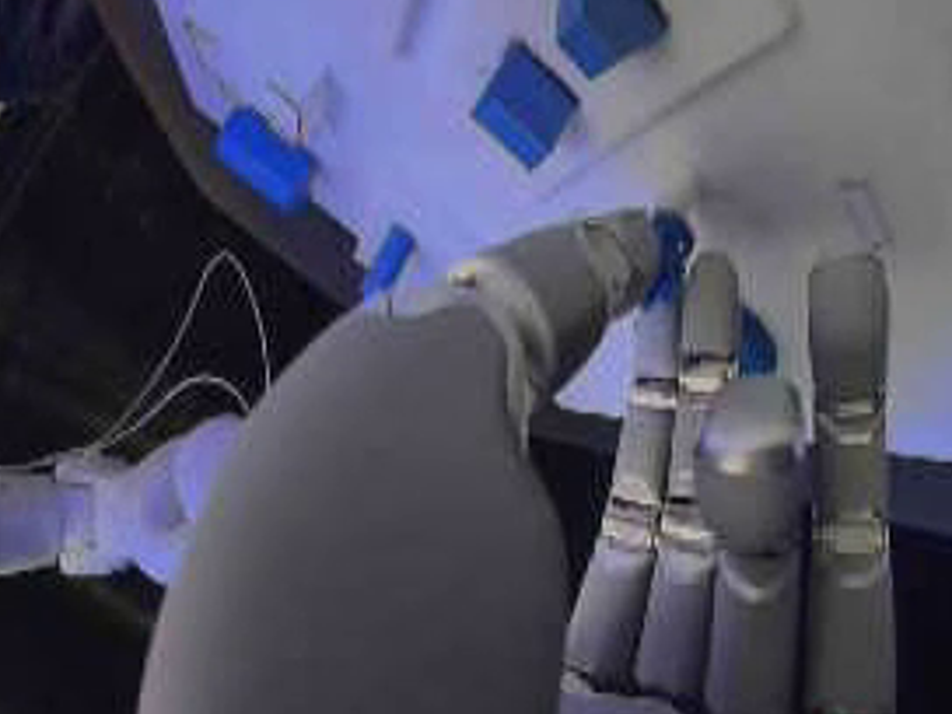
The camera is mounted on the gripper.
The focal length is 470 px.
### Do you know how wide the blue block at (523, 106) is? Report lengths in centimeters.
roughly 2.0 centimeters

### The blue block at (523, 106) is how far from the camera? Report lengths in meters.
It's roughly 0.107 meters from the lens.

